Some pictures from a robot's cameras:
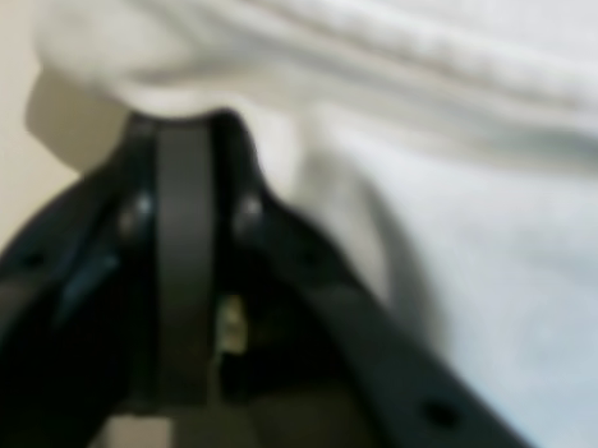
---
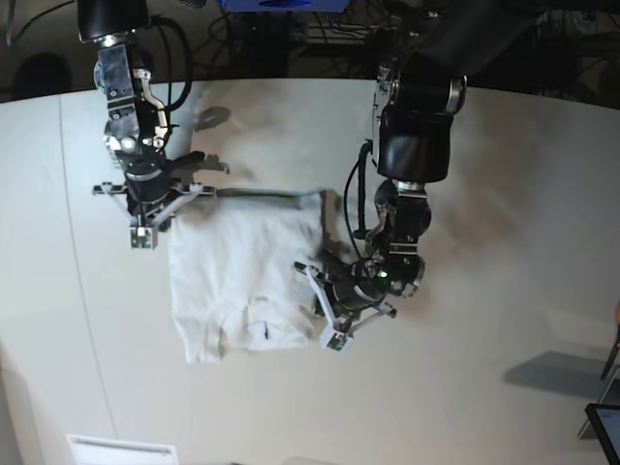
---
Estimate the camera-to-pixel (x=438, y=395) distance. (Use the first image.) 2.8 inches
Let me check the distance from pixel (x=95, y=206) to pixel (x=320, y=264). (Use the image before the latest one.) 1.2 inches
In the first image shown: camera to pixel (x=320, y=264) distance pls 3.4 inches
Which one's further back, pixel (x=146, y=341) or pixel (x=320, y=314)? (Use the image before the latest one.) pixel (x=146, y=341)
